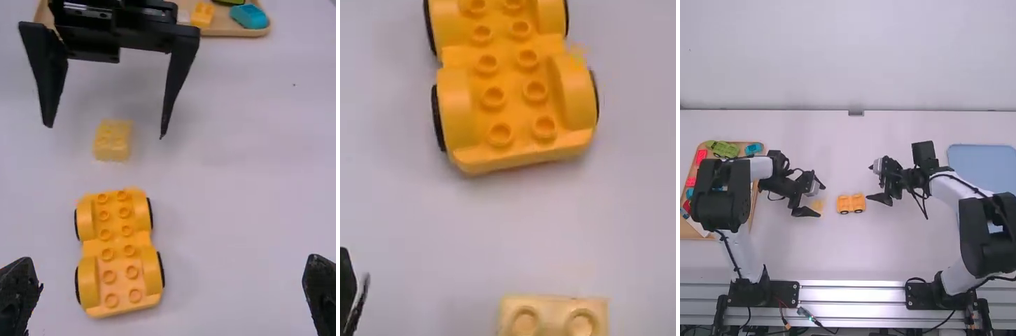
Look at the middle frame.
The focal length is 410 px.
how should u move the fingers to reach the pale yellow two-by-two brick located at (x=552, y=334) (side, height, depth)
Reply in plain English.
Approximately 0.0 in right, 1.2 in down and 0.2 in forward.
